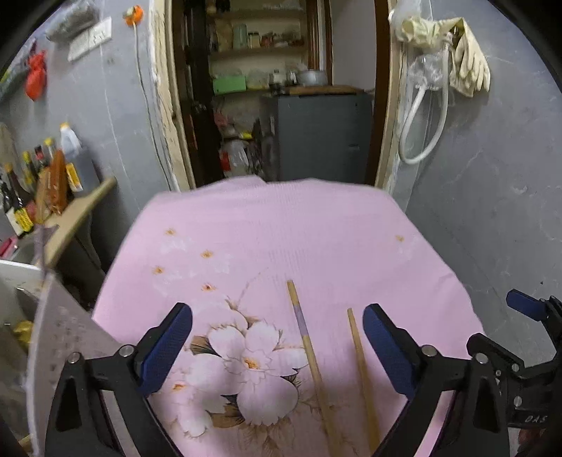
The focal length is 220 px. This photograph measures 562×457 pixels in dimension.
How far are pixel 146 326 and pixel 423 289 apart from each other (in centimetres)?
32.5

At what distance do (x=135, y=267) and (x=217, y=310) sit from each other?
5.35 inches

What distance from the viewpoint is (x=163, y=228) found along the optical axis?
0.288 metres

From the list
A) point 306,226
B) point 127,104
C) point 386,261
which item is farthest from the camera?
point 127,104

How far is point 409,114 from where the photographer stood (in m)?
0.417

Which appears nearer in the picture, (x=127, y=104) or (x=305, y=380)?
(x=305, y=380)

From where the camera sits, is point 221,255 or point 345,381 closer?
point 345,381

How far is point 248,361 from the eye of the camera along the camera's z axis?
0.569 feet

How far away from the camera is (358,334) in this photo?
0.187m

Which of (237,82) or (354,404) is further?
(237,82)

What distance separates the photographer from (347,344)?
18.1cm

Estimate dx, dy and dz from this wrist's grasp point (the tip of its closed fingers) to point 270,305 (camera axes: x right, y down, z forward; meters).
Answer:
(-0.007, 0.027, 0.085)

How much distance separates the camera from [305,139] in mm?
912

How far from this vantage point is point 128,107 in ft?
1.335

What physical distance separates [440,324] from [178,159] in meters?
0.707

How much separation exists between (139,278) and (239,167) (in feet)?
4.517

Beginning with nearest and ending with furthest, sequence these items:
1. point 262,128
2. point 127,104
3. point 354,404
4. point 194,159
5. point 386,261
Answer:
point 354,404
point 386,261
point 127,104
point 194,159
point 262,128

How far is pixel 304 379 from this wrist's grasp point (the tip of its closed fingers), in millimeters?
89

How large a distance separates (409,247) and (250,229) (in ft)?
0.750

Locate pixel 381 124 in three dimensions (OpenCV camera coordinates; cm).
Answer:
(37.2, -42.8, 61.9)

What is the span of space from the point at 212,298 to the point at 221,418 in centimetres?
12.6

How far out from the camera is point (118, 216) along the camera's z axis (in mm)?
626

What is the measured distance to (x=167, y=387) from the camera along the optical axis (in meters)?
0.148

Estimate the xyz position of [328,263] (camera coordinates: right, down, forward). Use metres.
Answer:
(0.061, 0.022, 0.255)

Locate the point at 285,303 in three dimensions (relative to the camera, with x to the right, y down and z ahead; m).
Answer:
(0.008, 0.060, 0.217)

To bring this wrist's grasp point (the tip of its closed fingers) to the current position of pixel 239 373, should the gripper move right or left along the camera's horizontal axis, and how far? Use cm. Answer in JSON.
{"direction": "left", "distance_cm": 3.4}

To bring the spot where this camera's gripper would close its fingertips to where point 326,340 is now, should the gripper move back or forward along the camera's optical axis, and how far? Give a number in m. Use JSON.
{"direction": "forward", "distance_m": 0.056}
